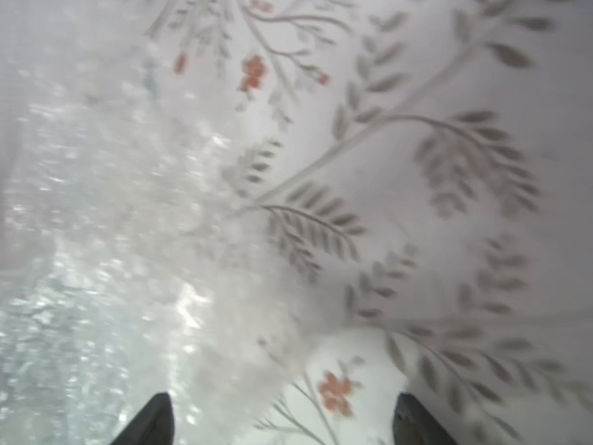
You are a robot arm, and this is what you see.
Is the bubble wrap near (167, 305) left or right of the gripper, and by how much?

left 5.8cm

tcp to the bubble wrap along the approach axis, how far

~6.7cm

